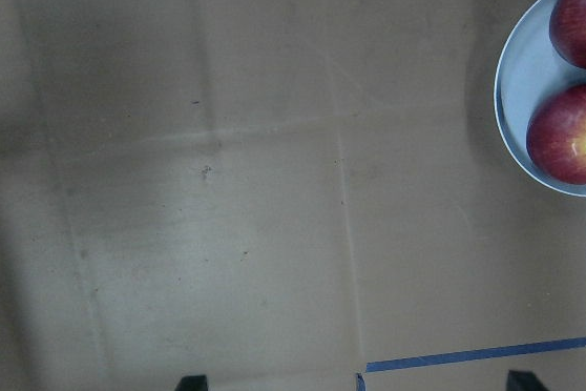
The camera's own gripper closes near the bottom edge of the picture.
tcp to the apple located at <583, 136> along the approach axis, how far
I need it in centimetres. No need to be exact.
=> Still 22 centimetres.
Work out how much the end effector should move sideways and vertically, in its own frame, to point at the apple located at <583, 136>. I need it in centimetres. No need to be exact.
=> Go 18 centimetres to the right and 9 centimetres up.
